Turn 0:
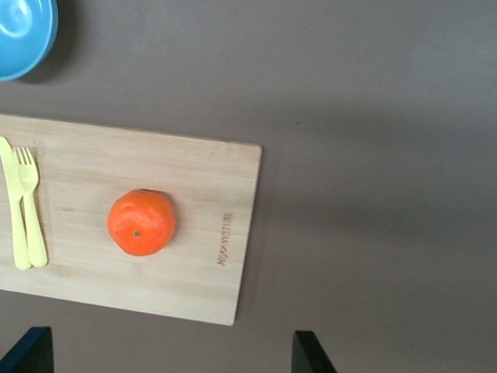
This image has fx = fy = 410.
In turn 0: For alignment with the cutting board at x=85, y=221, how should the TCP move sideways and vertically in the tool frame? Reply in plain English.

Go 13.1 cm to the left and 0.5 cm up.

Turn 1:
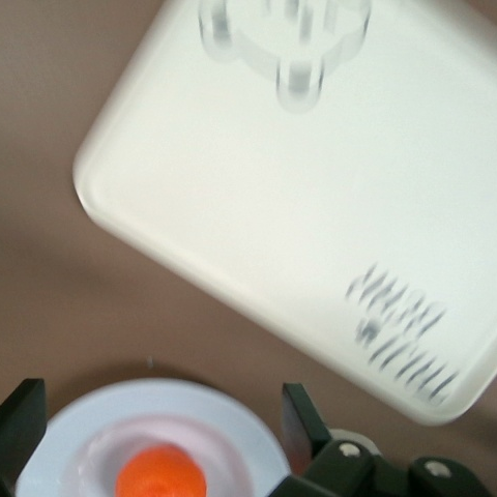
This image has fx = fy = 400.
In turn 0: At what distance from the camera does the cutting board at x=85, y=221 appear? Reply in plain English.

Close to 50.5 cm.

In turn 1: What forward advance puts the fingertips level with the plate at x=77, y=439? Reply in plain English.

13.9 cm forward.

